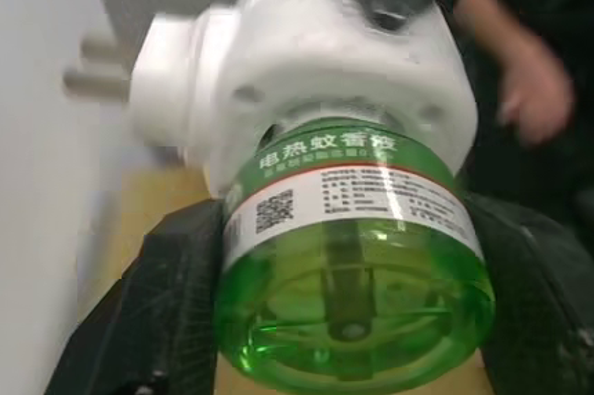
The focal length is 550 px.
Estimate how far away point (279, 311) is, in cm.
7.6
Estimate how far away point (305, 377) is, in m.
0.09
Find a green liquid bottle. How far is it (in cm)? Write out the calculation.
Pixel: (312, 321)
Opposite edges: (225, 258), (481, 258)
Span in the image = 481 − 225 = 256 px
Physical span ≈ 3.6 cm
Depth = focal length × physical span / span in the image = 550 × 3.6 / 256 = 7.7 cm
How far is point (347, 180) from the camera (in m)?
0.08
